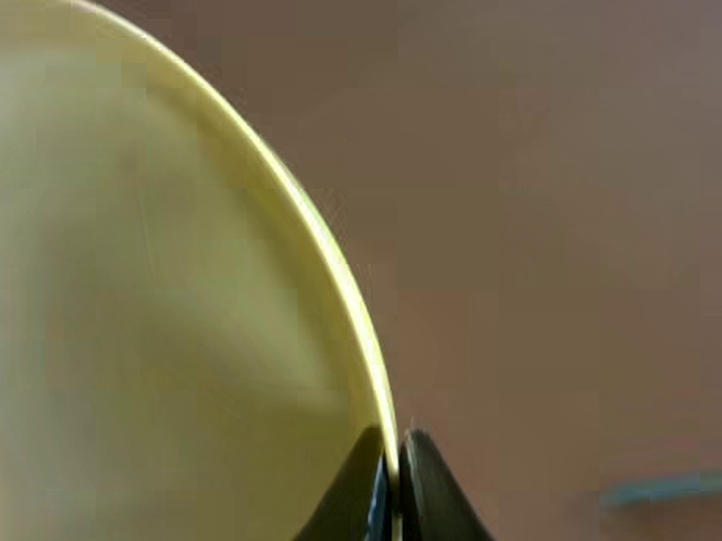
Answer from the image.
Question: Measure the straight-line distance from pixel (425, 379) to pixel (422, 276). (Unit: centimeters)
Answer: 12.6 centimeters

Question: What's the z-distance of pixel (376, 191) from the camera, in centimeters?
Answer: It's about 59.2 centimeters away.

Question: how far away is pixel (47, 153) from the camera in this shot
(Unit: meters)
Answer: 0.120 meters, roughly.

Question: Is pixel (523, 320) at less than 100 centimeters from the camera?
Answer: yes

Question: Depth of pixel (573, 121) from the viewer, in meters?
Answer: 0.466 meters.

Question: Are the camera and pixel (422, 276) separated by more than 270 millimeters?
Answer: yes

